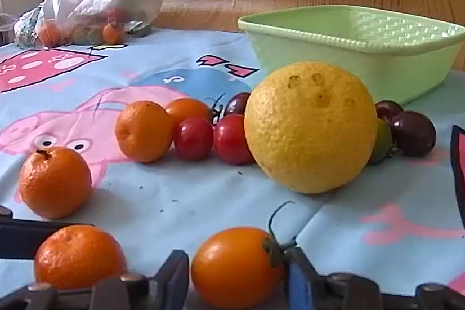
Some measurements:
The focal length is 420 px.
1. To centre the green basket at pixel (401, 54) by extending the frame, which side should I extend, right or left?
right
2. Name the side of the yellow fruit at pixel (310, 123) where the small orange fruit at pixel (79, 255) is, left or right.
left
3. Taking x as the pixel column, increasing rightward, which object would argmax over x return: the yellow fruit at pixel (310, 123) or the small orange fruit at pixel (79, 255)?
the yellow fruit
